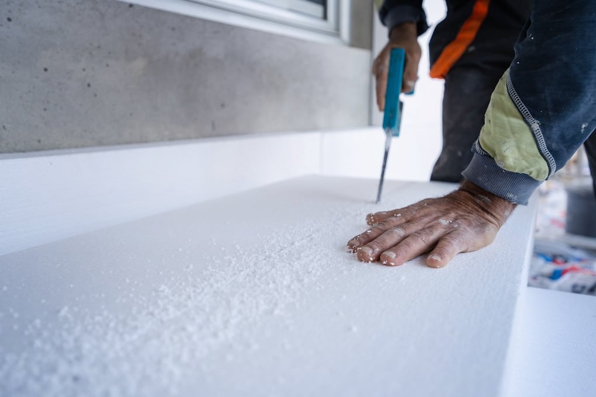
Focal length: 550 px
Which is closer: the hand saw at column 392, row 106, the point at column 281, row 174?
the hand saw at column 392, row 106

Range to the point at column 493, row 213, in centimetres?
around 55.8 cm

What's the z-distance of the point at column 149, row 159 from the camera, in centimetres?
around 71.3 cm

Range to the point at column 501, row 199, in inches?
around 22.3 in

